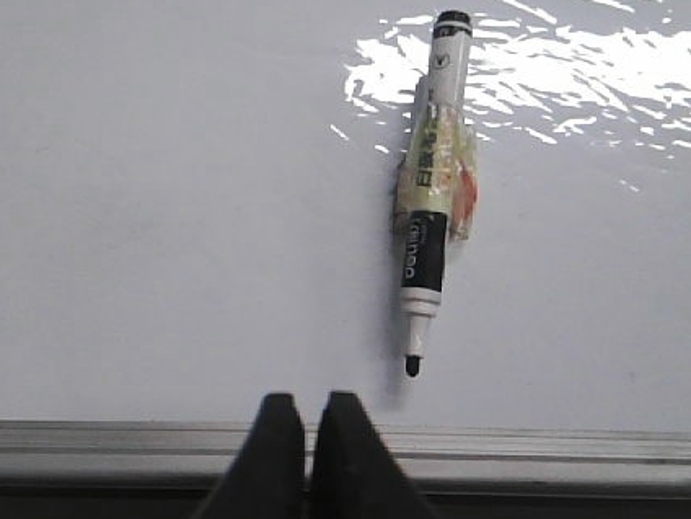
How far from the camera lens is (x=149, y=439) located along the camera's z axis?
26.4cm

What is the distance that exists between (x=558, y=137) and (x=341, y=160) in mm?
85

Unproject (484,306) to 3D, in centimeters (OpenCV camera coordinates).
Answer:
(5.1, 1.7, 29.6)

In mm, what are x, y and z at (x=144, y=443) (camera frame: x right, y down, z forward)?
(-66, 60, 263)

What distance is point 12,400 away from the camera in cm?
26.6

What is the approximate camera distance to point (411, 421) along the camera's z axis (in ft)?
0.927

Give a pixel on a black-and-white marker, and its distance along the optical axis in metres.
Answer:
(427, 175), 0.281 metres

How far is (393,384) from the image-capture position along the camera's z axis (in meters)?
0.283

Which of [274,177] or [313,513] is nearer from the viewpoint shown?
[313,513]

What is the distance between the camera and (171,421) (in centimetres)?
26.8

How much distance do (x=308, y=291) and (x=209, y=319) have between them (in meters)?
0.036

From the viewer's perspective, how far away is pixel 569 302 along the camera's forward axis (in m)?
0.302

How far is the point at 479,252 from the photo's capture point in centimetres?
29.9

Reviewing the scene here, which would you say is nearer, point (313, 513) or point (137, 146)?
point (313, 513)

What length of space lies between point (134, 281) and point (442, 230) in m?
0.109

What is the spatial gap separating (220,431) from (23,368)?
2.75 inches

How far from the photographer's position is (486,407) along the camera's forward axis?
28.7cm

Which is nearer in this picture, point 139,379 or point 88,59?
point 139,379
